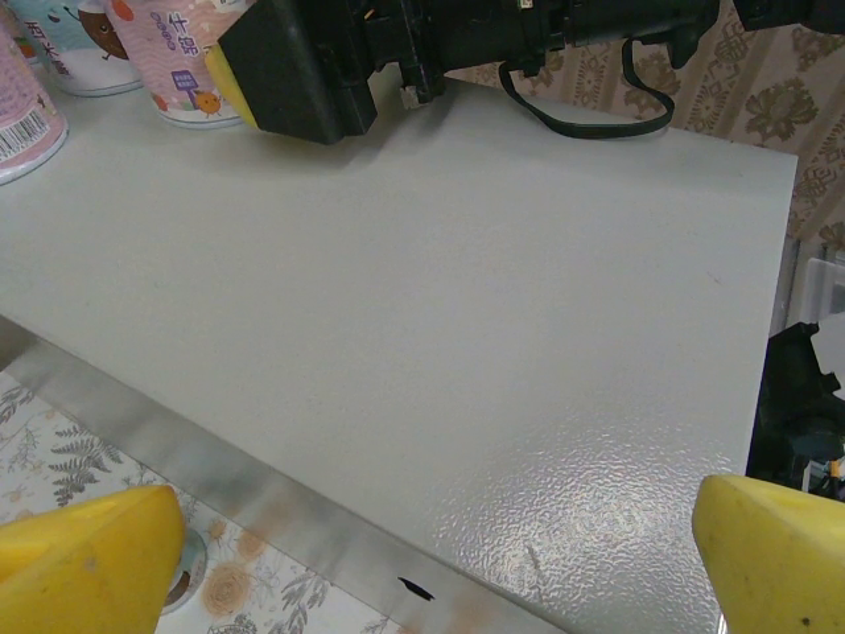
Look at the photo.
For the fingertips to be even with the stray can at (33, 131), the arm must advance 7.0 in.
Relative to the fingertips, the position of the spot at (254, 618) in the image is lower.
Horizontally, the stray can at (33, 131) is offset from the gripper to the left.
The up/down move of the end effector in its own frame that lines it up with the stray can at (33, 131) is 1.8 in up.
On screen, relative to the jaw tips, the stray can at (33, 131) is higher.
